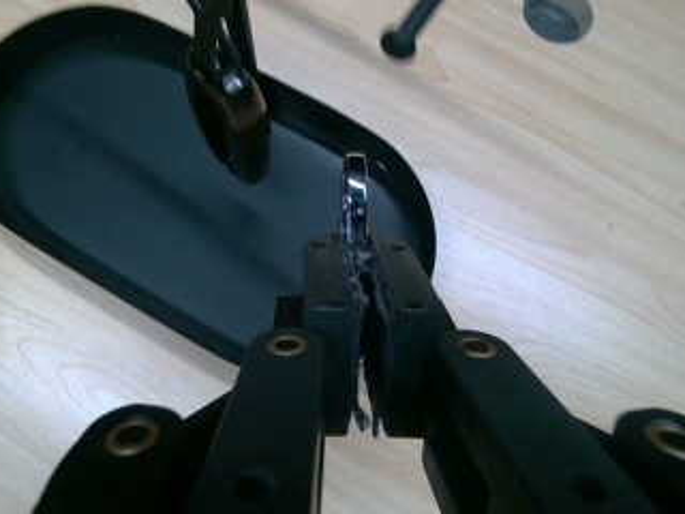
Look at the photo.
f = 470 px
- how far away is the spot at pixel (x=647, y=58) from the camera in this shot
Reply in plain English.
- Close to 0.338 meters.
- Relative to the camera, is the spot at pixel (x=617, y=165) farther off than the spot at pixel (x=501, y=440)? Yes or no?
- yes
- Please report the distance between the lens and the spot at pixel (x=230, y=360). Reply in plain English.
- Its depth is about 0.261 meters.
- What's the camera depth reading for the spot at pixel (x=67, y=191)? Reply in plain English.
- Its depth is about 0.283 meters.
